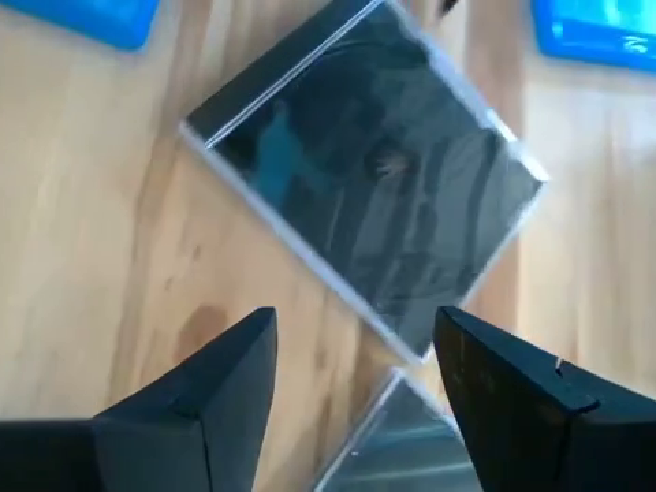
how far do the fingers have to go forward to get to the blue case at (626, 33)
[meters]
0.196
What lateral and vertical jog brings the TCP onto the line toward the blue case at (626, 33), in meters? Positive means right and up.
+0.174, +0.084
